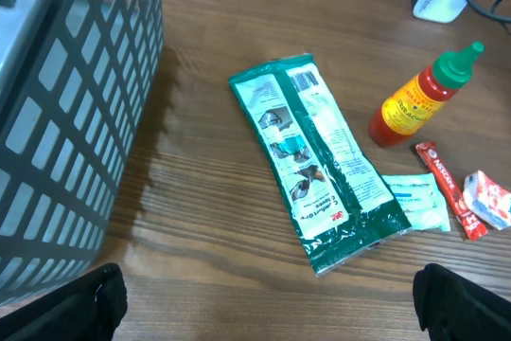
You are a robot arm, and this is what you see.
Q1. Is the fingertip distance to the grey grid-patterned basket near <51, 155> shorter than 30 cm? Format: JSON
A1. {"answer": true}

